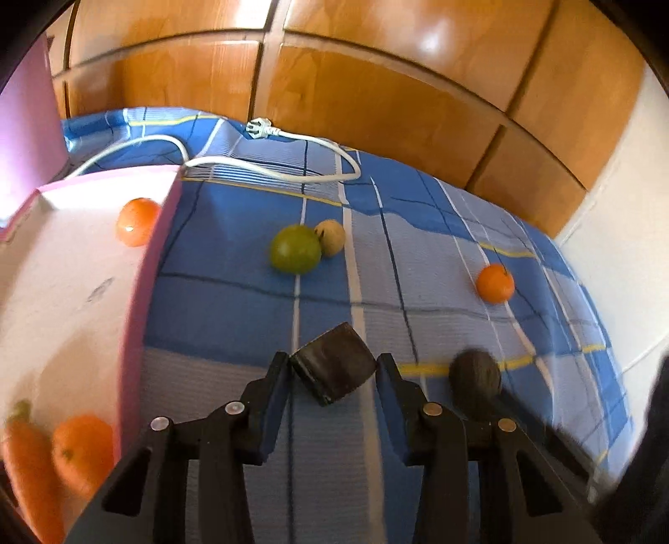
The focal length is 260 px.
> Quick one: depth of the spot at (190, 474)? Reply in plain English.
The spot at (190, 474) sits 3.2 inches from the camera.
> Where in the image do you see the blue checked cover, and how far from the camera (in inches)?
(234, 305), 5.7 inches
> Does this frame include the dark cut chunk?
Yes.
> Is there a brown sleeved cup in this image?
No.
